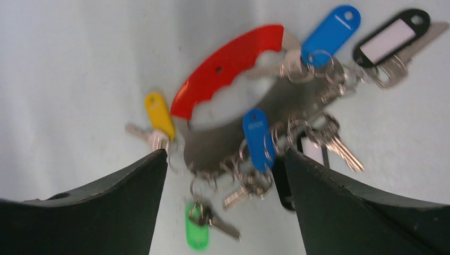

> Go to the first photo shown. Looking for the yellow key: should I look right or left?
left
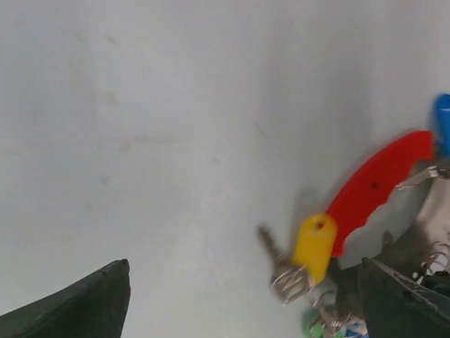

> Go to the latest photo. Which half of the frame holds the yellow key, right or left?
right
